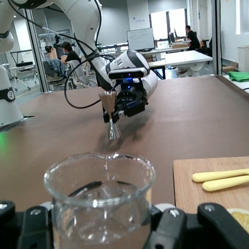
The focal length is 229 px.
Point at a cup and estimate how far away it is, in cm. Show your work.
Location: (98, 202)
Endpoints: (53, 200), (151, 200)
Apparent span = 151 - 53 = 98 px
Physical span ≈ 4.6 cm
Depth = focal length × physical span / apparent span = 229 × 4.6 / 98 = 10.7 cm
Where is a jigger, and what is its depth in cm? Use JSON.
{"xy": [110, 111], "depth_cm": 58.0}
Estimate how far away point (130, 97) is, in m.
0.616
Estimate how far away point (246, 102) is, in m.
0.825
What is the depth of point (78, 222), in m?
0.102
